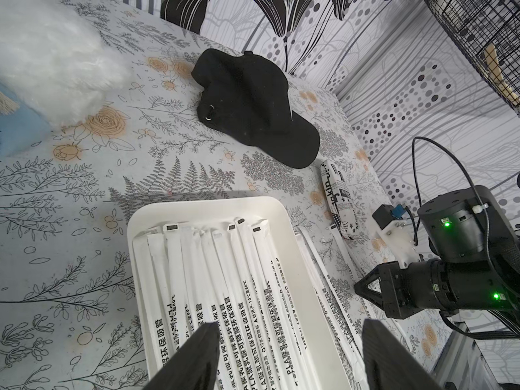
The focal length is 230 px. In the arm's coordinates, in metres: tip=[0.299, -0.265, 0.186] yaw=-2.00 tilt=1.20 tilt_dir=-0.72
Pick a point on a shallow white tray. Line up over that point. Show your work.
Shallow white tray: at (206, 214)
Going straight down, the gripper lands at: (175, 356)
Error right in the image ≈ -0.008 m, after correcting for the viewing angle (in raw pixels, the point is right of the landing spot)
Error up in the image ≈ 0.132 m
Image right, in the arm's axes = (cos(yaw), sin(yaw)) = (cos(-2.00), sin(-2.00)) = (-0.416, -0.909)
Image up, in the arm's axes = (-sin(yaw), cos(yaw)) = (0.909, -0.416)
Move = error right × image right + error up × image up = -0.008 × (-0.416, -0.909) + 0.132 × (0.909, -0.416) = (0.123, -0.048) m
Goal = tip + move = (0.299, -0.265) + (0.123, -0.048) = (0.422, -0.313) m
Distance to move = √(0.123² + (-0.048)²) = 0.132 m
Already lined up (within 0.02 m)? 0.132 ≥ 0.02, so no
